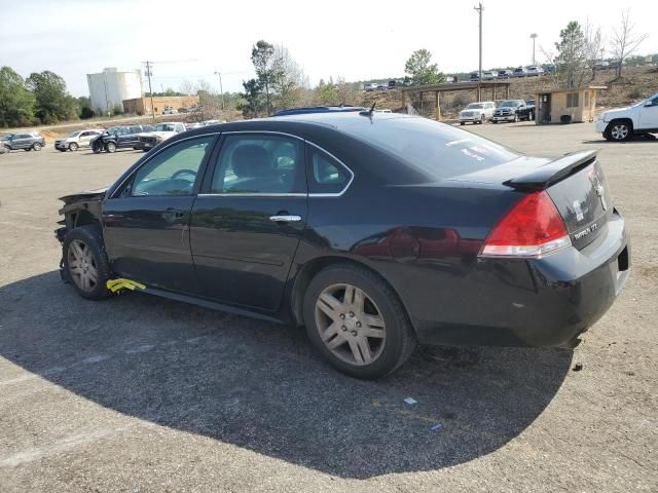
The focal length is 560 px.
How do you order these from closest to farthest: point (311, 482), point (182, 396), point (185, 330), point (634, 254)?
point (311, 482), point (182, 396), point (185, 330), point (634, 254)

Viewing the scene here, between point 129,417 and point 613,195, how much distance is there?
27.7 ft

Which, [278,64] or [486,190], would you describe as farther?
[278,64]

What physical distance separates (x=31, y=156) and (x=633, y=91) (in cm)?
5417

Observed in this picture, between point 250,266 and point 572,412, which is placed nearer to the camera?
point 572,412

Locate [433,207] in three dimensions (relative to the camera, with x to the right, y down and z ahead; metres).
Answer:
(0.57, -0.21, 3.04)

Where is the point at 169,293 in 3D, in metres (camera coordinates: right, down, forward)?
(-1.30, 0.38, 4.56)

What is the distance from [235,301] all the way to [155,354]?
71cm

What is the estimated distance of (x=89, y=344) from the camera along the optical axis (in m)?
4.34

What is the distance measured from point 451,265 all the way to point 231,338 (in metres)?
2.02

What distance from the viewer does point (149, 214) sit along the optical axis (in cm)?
451

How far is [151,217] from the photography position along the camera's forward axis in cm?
450

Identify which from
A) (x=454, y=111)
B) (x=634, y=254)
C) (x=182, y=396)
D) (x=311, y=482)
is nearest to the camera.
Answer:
(x=311, y=482)

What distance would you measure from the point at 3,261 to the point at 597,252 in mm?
7203

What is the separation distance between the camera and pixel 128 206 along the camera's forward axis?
15.5 feet

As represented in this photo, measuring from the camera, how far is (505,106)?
4488 cm

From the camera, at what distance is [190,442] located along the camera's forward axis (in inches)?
117

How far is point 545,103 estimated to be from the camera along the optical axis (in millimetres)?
38094

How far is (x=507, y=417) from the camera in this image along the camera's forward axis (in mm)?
3008

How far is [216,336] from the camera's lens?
14.3ft

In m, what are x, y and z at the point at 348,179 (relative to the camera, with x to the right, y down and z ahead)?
(0.12, -0.41, 3.40)

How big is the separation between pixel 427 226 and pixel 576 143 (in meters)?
19.2

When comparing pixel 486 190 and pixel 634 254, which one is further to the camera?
pixel 634 254
